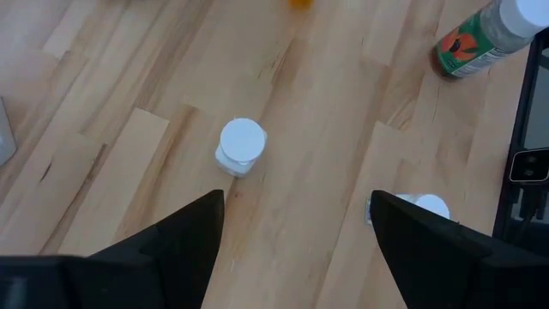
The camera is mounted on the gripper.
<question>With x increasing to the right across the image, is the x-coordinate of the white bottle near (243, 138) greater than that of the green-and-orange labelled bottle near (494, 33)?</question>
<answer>No.</answer>
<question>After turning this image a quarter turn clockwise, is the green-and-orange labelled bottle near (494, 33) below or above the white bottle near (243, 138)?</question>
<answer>Below.</answer>
